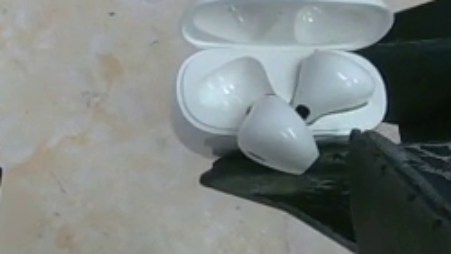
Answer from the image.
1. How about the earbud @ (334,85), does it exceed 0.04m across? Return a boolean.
False
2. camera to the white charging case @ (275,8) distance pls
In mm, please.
149
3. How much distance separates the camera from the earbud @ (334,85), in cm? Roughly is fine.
15
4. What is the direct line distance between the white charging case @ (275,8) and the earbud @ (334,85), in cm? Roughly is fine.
2
